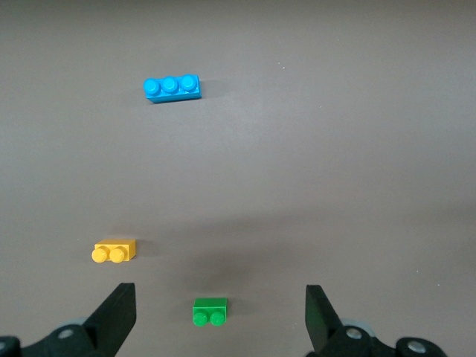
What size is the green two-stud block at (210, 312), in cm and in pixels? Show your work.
True size ≈ 6.2 cm
Endpoints: (193, 312), (226, 312)
Size in the image = 226 - 193 = 33 px
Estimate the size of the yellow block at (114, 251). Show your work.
True size ≈ 7.3 cm
Endpoints: (93, 251), (135, 251)
Size in the image = 135 - 93 = 42 px
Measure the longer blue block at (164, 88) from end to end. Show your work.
True size ≈ 9.4 cm
Endpoints: (144, 91), (199, 85)
Size in the image = sqrt((199 - 144)^2 + (91 - 85)^2) = 55 px
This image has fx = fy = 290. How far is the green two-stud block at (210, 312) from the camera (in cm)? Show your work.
Distance from the camera = focal length * true size / size in the image = 290 * 6.2 / 33 = 54.5 cm
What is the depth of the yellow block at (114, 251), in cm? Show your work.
Distance from the camera = focal length * true size / size in the image = 290 * 7.3 / 42 = 50.4 cm
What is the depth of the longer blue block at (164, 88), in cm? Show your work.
Distance from the camera = focal length * true size / size in the image = 290 * 9.4 / 55 = 49.6 cm
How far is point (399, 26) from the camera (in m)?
0.541
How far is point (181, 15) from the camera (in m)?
0.529
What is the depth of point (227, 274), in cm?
56.9
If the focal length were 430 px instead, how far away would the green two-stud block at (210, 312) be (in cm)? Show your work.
Distance from the camera = focal length * true size / size in the image = 430 * 6.2 / 33 = 80.8 cm
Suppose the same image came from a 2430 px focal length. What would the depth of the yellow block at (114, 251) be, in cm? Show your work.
Distance from the camera = focal length * true size / size in the image = 2430 * 7.3 / 42 = 422.4 cm
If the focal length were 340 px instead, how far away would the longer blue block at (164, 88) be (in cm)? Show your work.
Distance from the camera = focal length * true size / size in the image = 340 * 9.4 / 55 = 58.1 cm
